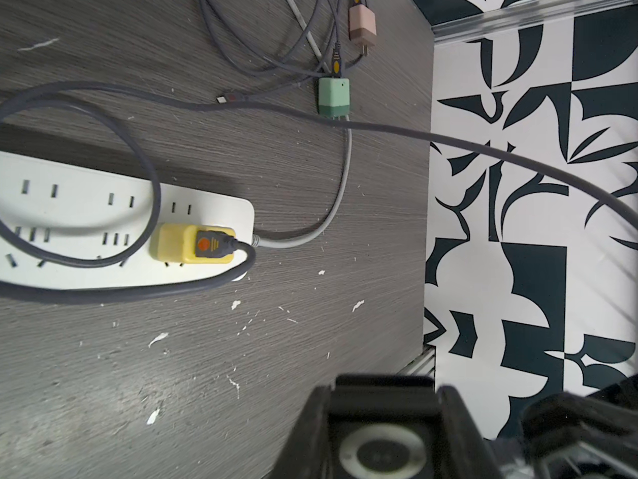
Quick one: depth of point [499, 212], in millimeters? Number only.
726
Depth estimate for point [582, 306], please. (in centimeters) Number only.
62.8
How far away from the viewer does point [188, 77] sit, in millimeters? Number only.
316
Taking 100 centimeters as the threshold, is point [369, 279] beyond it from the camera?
no
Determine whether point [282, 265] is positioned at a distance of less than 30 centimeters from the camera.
no
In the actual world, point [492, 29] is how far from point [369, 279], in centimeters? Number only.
61.9
